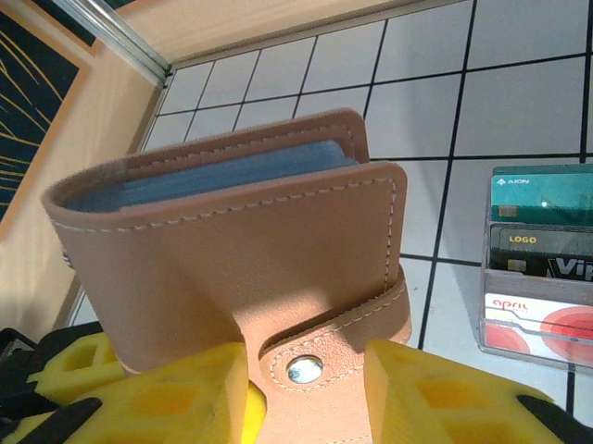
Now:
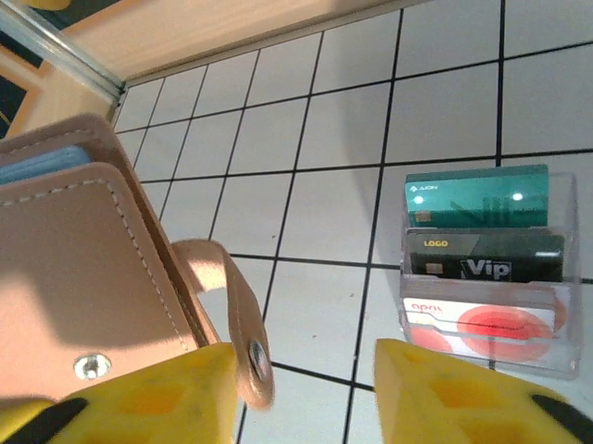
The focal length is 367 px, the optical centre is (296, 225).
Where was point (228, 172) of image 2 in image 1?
hidden
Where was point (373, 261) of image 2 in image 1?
[440, 255]
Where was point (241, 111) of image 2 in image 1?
[296, 97]
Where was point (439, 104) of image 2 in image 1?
[516, 98]
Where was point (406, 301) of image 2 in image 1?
[488, 296]
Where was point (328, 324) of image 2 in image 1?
hidden
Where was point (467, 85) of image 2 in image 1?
[548, 79]
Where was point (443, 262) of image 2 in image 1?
[528, 259]
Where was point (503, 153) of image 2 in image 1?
[587, 151]
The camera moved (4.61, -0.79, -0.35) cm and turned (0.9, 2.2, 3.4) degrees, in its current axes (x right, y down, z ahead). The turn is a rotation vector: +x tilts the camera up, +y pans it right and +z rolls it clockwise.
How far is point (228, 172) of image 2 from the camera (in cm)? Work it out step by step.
In image 1: hidden, so can't triangulate
Estimated depth: about 45.8 cm
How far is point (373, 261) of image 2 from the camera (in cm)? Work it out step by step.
In image 1: (440, 255)
Lens distortion: small
Without the rotation = (440, 255) rotated by (-0.9, -2.2, -3.4) degrees = (426, 252)
Disparity in x = 426 - 373 = 53 px
Pixels from centre = 426 - 296 = 130 px
Depth = (focal length * move right - pixels from centre * move ahead) / disparity = (367 * 4.61 - 130 * (-0.35)) / 53 = (1691.87 - (-45.5)) / 53 = 1737.37 / 53 = 32.8 cm
